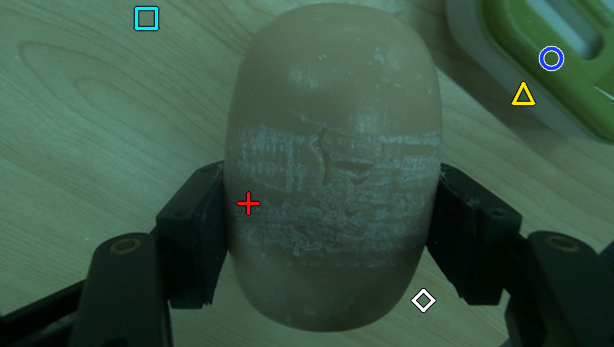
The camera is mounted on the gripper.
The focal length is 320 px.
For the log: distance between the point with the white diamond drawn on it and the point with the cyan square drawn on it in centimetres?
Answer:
~18.2 cm
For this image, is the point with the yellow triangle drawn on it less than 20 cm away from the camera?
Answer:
Yes.
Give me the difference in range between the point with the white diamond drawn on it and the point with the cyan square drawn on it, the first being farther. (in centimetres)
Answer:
Looks like 4.7 cm.
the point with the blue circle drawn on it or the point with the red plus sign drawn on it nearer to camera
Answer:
the point with the red plus sign drawn on it
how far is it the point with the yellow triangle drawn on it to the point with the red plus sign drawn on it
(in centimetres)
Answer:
It comes to 11.3 cm.
